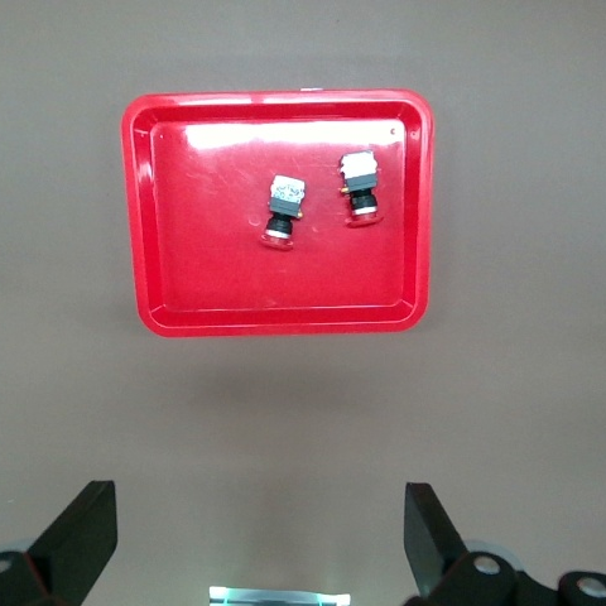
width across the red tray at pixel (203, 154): 33.1 centimetres
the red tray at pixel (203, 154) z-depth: 55.1 centimetres
